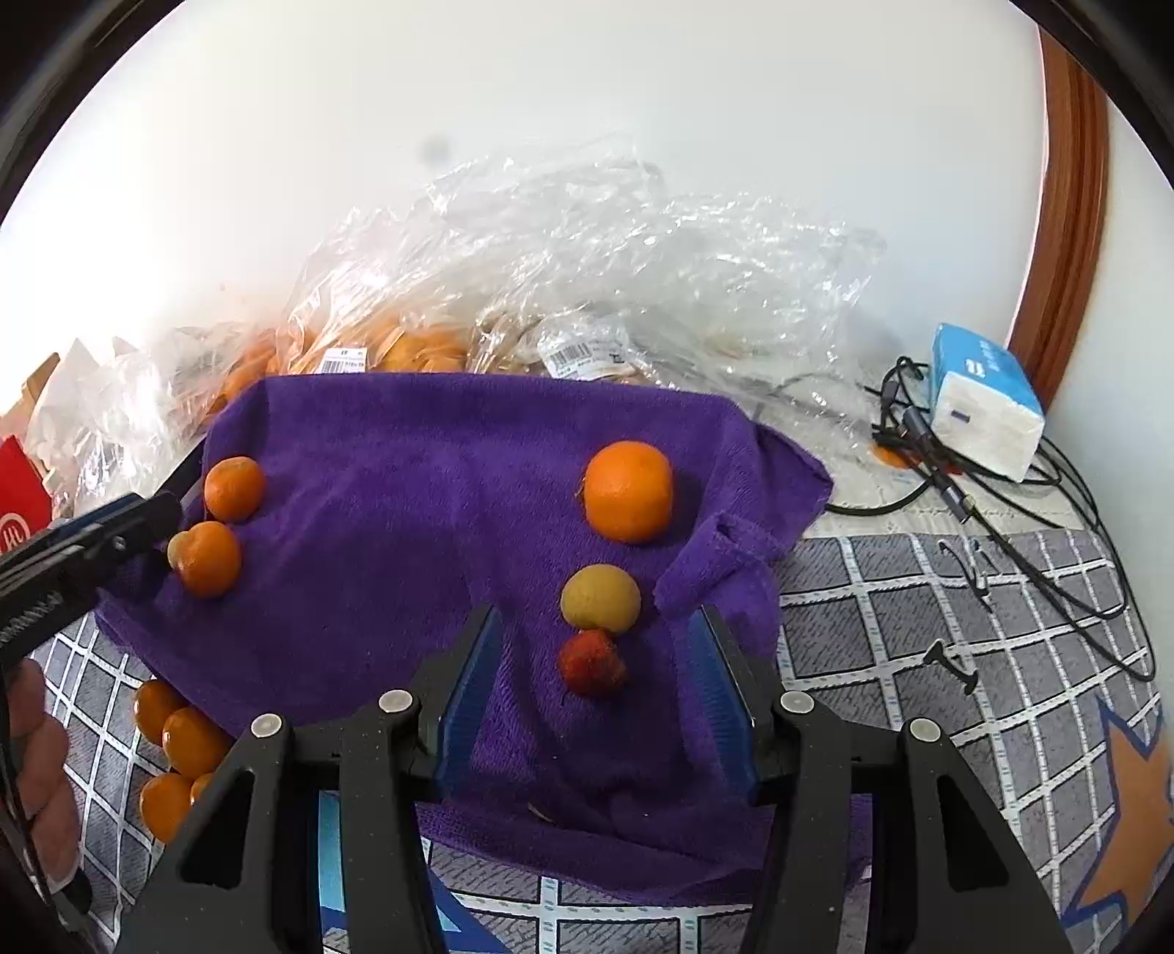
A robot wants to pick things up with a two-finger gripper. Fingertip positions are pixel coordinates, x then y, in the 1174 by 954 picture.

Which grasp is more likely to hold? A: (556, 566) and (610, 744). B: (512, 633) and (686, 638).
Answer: A

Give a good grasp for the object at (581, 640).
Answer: [[529, 613], [663, 671]]

